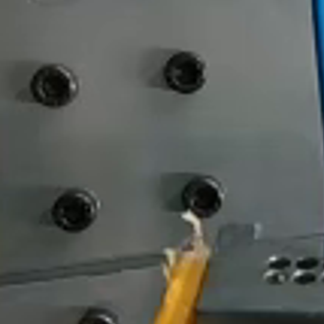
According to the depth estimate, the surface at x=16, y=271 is nine inches from the camera.
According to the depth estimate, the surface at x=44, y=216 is nine inches from the camera.
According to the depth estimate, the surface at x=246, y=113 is nine inches from the camera.
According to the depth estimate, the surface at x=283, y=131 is nine inches from the camera.
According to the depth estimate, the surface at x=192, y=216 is nine inches from the camera.
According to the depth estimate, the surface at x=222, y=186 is nine inches from the camera.
